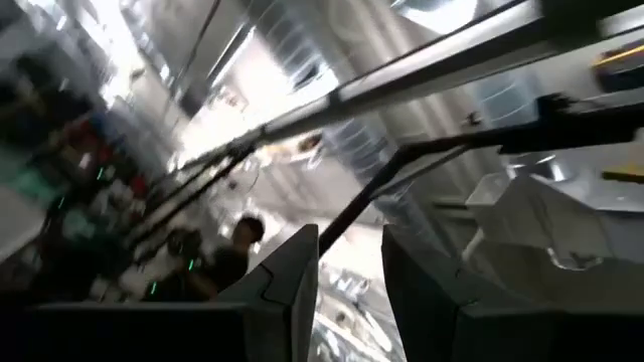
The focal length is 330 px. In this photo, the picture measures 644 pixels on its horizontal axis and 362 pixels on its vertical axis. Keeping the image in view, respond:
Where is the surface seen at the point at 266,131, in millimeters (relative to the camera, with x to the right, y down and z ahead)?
(-500, -454, 2802)

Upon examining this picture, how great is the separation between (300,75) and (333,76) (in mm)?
347

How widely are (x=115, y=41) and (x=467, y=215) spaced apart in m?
5.13

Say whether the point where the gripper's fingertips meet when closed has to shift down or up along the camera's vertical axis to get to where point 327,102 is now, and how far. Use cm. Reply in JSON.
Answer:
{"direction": "up", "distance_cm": 57.3}

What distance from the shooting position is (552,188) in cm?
174.7

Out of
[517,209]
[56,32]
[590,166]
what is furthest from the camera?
[56,32]

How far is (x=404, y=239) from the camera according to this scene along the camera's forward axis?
91 mm

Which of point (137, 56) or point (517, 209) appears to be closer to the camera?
point (517, 209)

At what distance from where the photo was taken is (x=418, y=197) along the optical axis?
270.8 centimetres

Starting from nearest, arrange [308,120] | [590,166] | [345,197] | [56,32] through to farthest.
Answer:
[590,166] → [308,120] → [345,197] → [56,32]

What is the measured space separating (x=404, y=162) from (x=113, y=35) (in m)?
5.23

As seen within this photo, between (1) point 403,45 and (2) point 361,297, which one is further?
(2) point 361,297

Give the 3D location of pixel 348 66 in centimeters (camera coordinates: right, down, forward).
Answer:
(18.2, -87.9, 243.7)

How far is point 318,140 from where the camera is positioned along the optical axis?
3518 mm

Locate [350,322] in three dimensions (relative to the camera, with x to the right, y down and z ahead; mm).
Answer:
(372, 1954, 4590)

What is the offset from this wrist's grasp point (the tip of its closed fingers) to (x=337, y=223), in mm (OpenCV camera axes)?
(28, 94, 822)

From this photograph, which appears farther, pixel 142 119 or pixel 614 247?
pixel 142 119

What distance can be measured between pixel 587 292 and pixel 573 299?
0.364 feet

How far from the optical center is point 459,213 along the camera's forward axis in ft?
8.79

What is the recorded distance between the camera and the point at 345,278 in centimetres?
452.1

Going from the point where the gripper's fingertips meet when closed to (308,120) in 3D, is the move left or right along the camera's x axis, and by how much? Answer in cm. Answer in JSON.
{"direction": "left", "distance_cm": 12.8}

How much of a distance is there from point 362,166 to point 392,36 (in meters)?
1.04

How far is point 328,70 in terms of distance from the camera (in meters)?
2.57

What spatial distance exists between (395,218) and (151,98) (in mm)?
4129

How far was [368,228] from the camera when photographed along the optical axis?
383.4 cm

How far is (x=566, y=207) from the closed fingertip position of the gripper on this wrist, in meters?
2.09

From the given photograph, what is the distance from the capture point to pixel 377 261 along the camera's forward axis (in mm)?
4022
